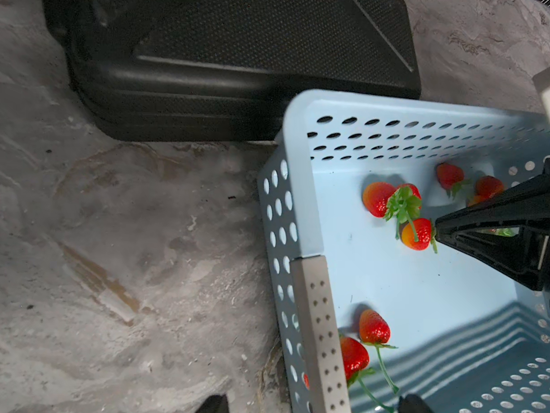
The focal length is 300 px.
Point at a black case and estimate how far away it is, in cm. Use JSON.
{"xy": [189, 65], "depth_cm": 12.4}
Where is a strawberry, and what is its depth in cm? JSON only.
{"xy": [423, 224], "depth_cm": 25.2}
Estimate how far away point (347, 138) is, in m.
0.172
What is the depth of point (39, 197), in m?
0.146
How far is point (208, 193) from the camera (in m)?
0.184
